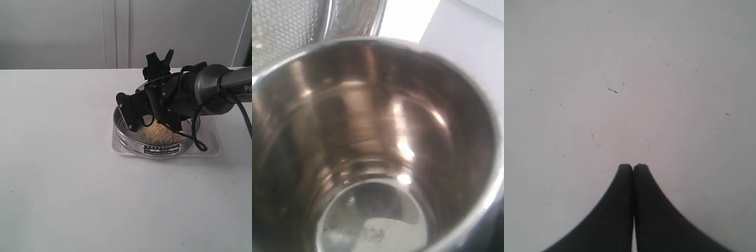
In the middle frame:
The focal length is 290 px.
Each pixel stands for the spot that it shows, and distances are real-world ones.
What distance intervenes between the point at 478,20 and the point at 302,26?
700 mm

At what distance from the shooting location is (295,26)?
198 mm

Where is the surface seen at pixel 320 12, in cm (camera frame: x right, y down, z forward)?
(-4.2, -8.4, 21.1)

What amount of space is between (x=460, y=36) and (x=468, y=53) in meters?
0.056

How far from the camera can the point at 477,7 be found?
781mm

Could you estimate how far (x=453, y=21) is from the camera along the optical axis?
2.699 feet

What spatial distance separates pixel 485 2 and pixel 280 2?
0.731 meters

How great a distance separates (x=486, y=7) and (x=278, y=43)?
2.380 ft

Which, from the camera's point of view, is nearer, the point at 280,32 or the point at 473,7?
the point at 280,32

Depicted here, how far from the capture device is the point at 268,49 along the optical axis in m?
0.187

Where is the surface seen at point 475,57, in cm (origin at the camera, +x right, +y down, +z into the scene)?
(26.4, -18.5, 79.1)

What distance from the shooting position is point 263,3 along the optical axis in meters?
0.169

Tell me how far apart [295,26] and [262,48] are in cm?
2.9

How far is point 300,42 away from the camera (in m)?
0.210

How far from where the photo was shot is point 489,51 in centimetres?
77.0

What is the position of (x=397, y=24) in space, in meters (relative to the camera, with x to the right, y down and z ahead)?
(0.023, -0.117, 0.332)

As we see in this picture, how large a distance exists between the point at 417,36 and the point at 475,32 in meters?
0.473

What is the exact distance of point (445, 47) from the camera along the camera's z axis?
838mm

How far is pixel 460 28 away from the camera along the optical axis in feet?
2.665
